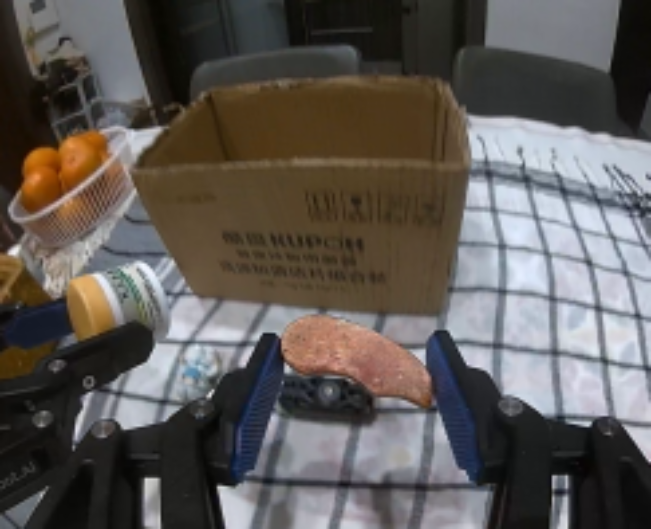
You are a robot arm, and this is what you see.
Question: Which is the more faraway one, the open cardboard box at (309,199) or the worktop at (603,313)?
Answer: The worktop.

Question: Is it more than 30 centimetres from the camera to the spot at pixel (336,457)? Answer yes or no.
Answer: No.

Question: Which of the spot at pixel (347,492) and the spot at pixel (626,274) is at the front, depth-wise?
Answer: The spot at pixel (347,492).

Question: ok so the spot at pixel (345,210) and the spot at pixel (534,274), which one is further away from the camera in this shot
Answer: The spot at pixel (534,274).

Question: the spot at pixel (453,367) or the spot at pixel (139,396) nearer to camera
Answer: The spot at pixel (453,367).

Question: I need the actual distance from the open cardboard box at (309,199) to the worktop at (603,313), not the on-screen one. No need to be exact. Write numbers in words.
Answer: Twenty-eight centimetres.

